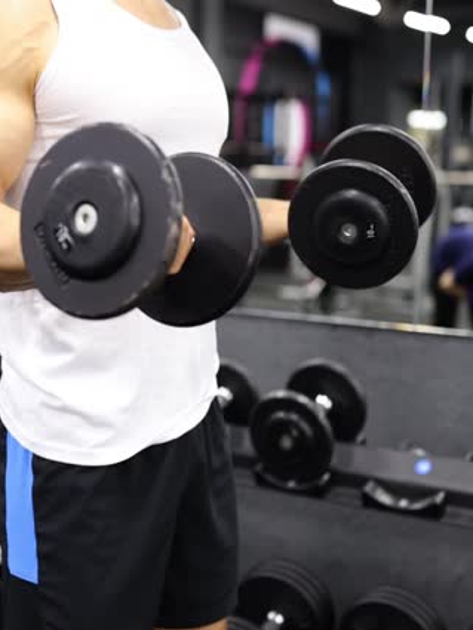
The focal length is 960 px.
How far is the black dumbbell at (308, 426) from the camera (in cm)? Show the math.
Edges: (308, 361), (307, 493)
Actual size ≈ 24.2 cm
Size in the image = sqrt((308 - 307)^2 + (493 - 361)^2) = 132 px
Depth = focal length * actual size / size in the image = 960 * 24.2 / 132 = 176.0 cm
